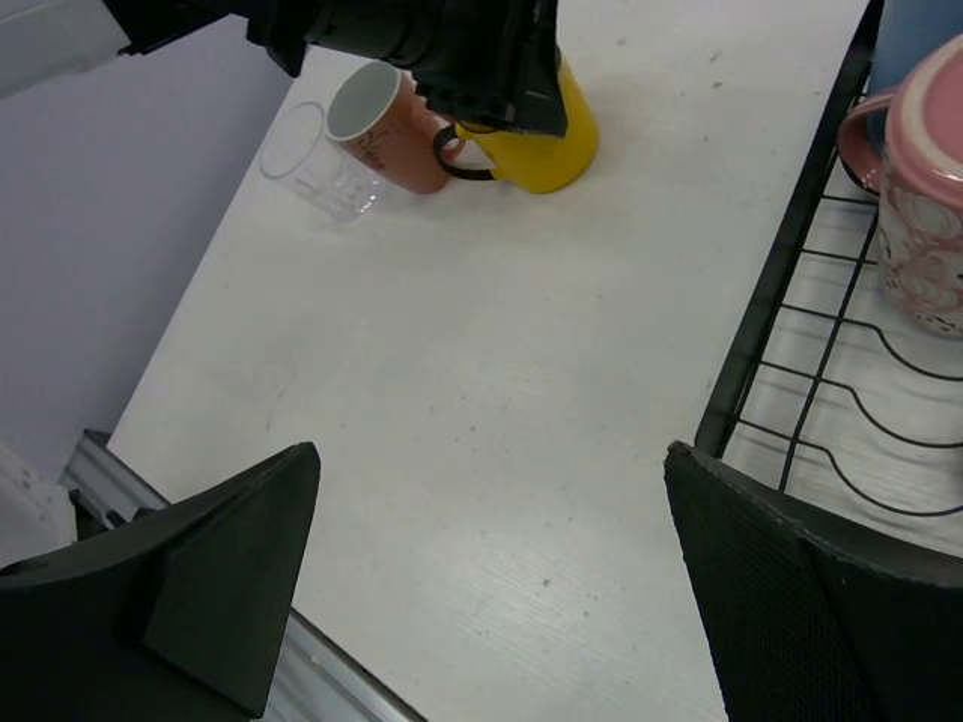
claw tip to the yellow mug at column 539, row 164 distance: 35 cm
the pink floral mug at column 918, row 173 side relative to gripper (left/right): right
forward fingertip travel left to the pink floral mug at column 918, row 173: 11 cm
